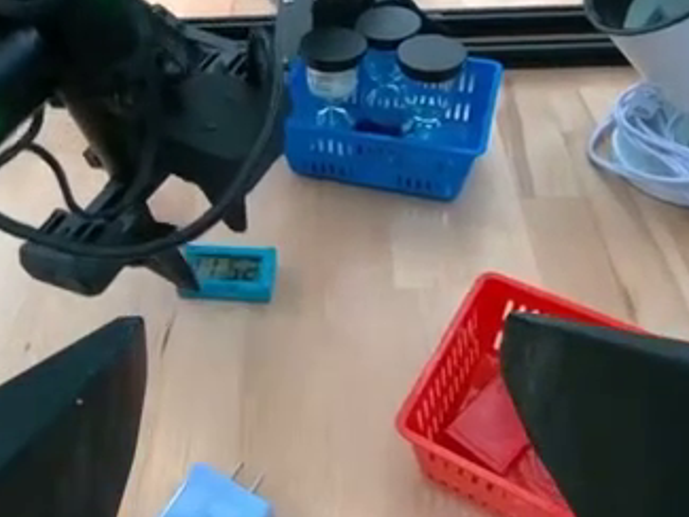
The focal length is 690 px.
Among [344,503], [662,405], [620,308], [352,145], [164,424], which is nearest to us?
[662,405]

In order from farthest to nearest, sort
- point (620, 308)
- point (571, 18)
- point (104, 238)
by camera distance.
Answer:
point (571, 18) → point (620, 308) → point (104, 238)

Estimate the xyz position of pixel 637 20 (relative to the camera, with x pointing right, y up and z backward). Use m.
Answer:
(0.193, 0.159, -0.474)

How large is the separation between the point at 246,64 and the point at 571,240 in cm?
26.5

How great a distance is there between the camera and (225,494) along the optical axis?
333 mm

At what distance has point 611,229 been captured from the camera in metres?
0.49

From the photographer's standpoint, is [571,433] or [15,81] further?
[15,81]

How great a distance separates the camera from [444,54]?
45.7cm

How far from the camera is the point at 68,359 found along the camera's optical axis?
0.280 feet

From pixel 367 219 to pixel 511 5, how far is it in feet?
0.98

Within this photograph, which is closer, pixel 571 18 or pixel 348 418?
pixel 348 418

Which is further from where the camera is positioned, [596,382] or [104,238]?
[104,238]

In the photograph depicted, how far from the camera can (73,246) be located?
302 mm

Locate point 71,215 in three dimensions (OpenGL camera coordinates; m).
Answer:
(-0.137, 0.022, -0.332)

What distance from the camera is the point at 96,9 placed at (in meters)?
0.28

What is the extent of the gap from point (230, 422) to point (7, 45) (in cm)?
23.0

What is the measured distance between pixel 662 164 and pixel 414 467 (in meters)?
0.28

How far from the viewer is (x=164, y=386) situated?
0.40m

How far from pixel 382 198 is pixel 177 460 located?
23.9 cm

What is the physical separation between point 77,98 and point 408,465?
252 millimetres

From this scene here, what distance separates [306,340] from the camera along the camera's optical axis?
428 millimetres

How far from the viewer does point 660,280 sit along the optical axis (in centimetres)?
46.3

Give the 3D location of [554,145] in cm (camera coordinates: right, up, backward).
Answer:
(16.1, 8.9, -55.2)
